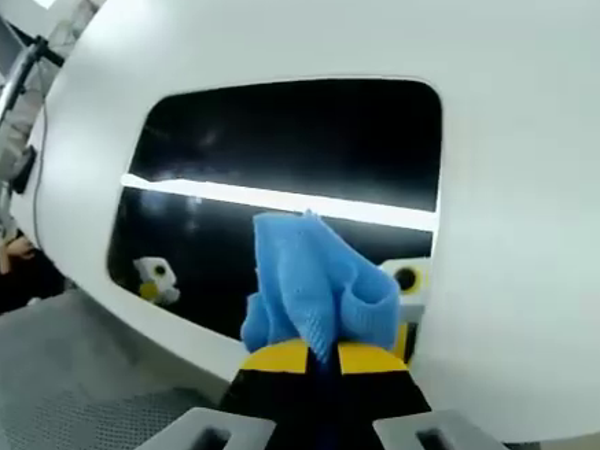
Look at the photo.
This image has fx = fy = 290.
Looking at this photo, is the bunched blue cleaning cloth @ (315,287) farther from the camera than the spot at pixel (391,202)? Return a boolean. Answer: False
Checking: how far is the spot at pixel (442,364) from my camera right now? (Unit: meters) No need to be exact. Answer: I'd estimate 0.12 m.
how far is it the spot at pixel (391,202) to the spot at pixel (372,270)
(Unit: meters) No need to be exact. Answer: That's roughly 0.04 m.
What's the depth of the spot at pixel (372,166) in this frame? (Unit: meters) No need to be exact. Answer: Somewhere near 0.14 m.
